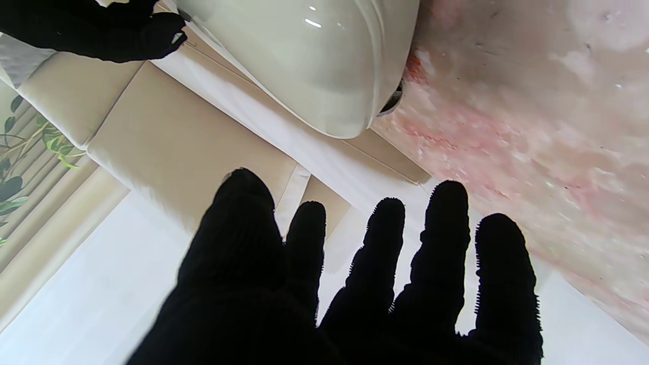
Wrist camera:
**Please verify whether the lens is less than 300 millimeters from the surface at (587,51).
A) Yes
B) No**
A

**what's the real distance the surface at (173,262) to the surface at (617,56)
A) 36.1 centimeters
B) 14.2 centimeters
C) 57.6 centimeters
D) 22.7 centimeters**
C

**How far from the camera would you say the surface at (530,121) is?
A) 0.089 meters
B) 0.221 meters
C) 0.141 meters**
B

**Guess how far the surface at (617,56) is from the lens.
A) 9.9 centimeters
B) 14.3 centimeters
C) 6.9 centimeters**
B

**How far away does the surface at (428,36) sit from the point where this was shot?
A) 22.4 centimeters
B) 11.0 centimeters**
A

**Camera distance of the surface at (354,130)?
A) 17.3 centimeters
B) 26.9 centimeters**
B

